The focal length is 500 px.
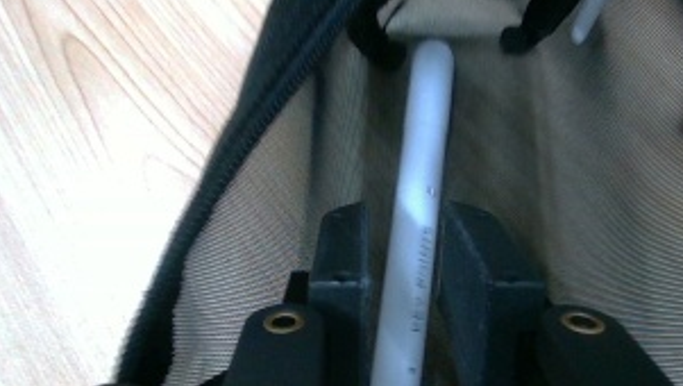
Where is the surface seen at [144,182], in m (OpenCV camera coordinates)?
(-0.063, -0.003, 0.160)

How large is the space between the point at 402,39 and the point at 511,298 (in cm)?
11.1

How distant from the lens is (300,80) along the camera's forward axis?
0.081m

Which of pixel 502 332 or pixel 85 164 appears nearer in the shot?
pixel 502 332

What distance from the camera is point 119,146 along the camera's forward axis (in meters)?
0.165

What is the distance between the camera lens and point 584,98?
149mm

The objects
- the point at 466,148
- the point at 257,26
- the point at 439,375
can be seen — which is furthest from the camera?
the point at 257,26

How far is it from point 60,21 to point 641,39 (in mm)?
197

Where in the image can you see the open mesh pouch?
(602, 180)

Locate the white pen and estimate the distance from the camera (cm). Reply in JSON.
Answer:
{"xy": [427, 98], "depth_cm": 13.8}

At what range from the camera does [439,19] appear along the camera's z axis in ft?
0.521

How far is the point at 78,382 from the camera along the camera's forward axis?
0.143 meters

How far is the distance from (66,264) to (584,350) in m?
0.150

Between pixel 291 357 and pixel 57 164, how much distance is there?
0.139 m

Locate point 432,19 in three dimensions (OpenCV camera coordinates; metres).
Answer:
(0.029, -0.055, 0.159)

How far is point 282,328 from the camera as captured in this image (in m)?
0.070

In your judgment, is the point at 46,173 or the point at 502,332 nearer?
the point at 502,332

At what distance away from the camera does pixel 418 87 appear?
142 mm

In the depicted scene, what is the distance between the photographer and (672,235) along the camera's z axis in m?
0.134
